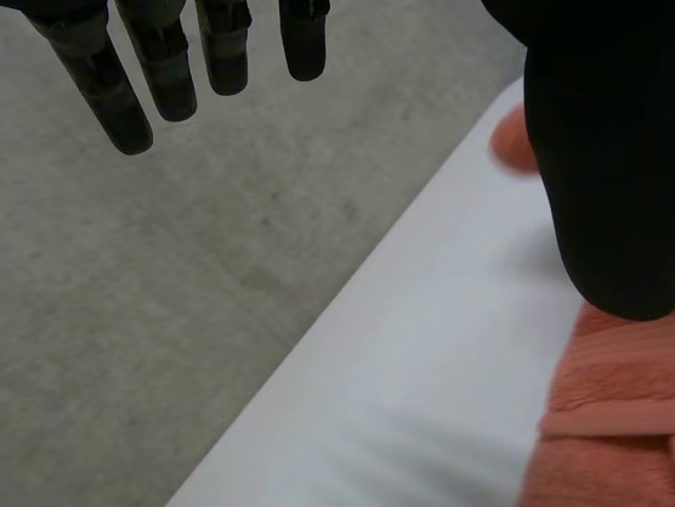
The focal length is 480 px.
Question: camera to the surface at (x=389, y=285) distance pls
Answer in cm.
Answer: Its depth is about 59.8 cm.

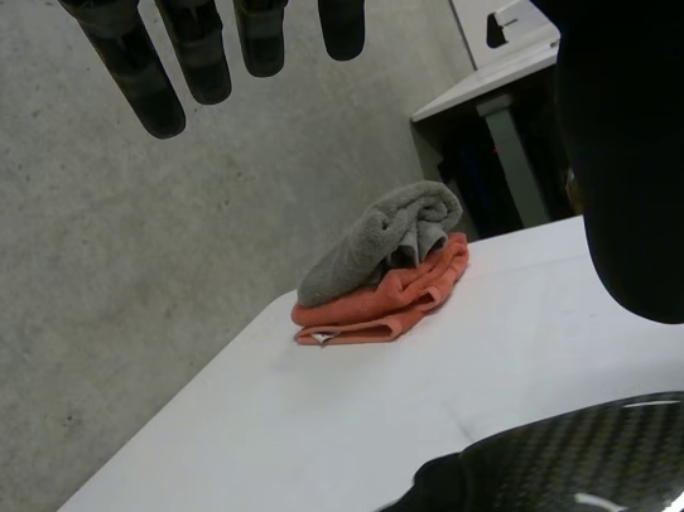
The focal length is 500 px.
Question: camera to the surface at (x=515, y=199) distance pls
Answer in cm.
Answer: Its depth is about 177.3 cm.

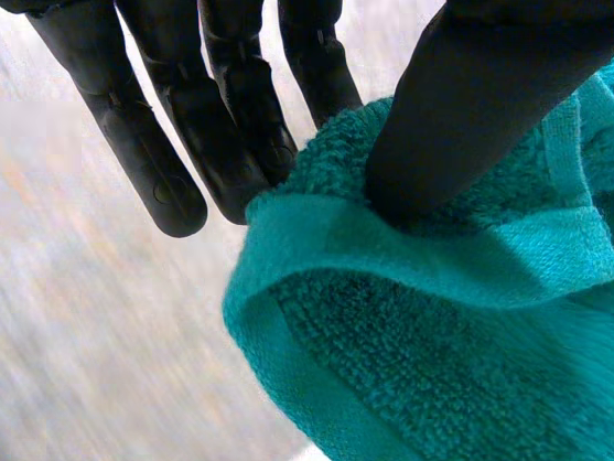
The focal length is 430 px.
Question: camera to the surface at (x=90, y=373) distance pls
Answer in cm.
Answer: Its depth is about 60.3 cm.

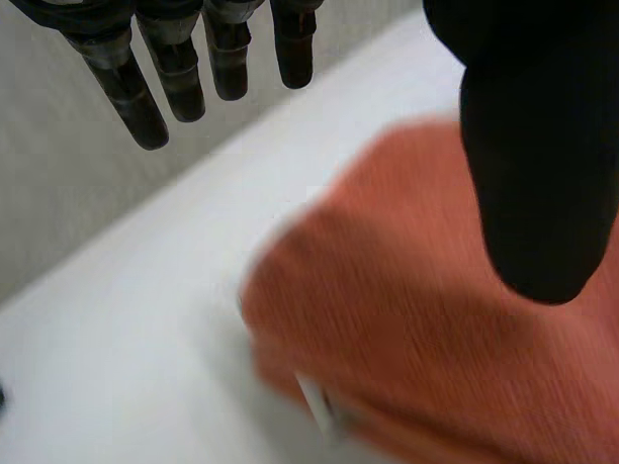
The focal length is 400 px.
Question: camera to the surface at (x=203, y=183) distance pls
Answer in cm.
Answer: Its depth is about 54.9 cm.

